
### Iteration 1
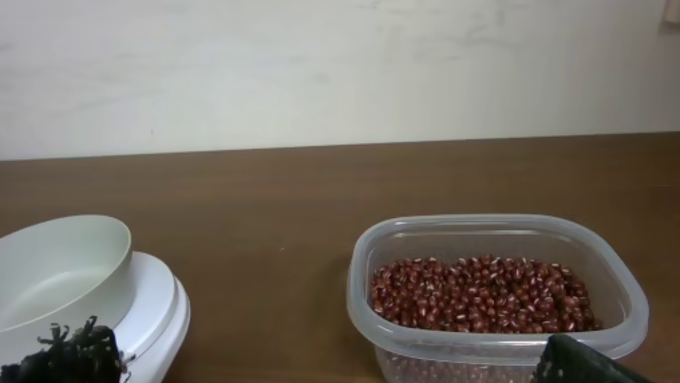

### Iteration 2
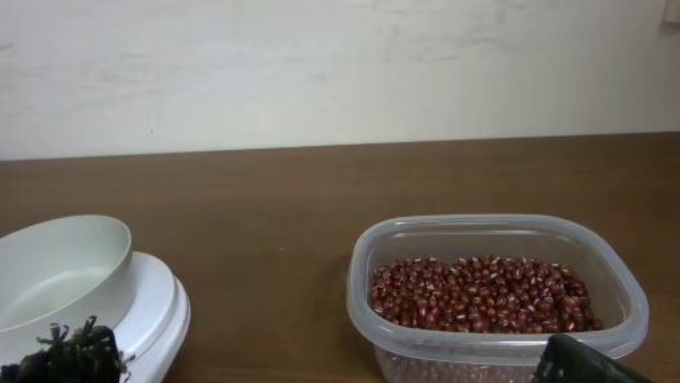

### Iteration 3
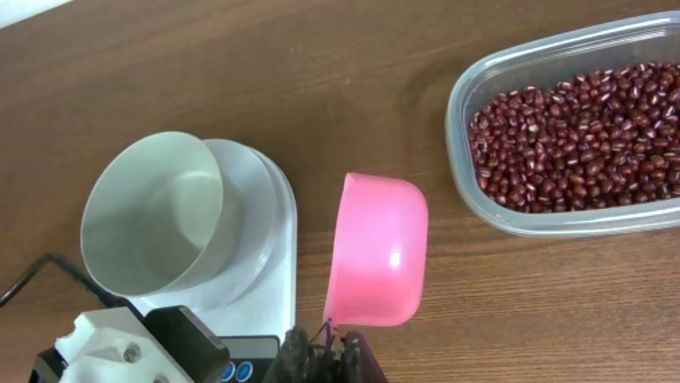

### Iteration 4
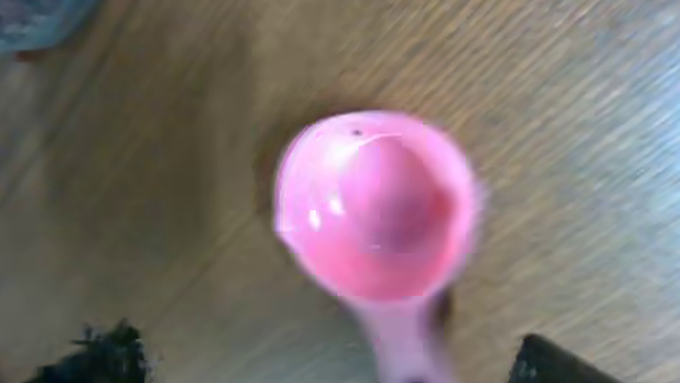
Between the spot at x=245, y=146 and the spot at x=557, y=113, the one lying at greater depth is the spot at x=245, y=146.
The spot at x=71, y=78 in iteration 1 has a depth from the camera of 24.3 inches.
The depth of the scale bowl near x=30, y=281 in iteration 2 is 12.6 inches.
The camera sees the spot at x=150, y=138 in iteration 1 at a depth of 25.6 inches.
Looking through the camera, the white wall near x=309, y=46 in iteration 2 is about 22.4 inches away.
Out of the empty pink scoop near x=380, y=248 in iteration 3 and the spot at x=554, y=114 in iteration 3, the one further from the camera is the spot at x=554, y=114 in iteration 3.
